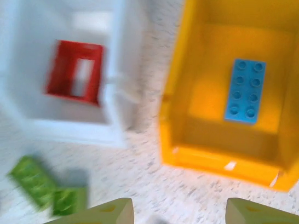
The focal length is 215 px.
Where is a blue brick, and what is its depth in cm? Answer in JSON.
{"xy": [245, 91], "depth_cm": 21.4}
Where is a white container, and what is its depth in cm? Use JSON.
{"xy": [66, 128], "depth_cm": 21.8}
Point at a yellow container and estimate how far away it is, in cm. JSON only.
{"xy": [219, 159], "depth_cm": 18.8}
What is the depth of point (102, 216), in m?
0.072
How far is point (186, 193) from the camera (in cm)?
23.4
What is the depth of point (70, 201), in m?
0.232
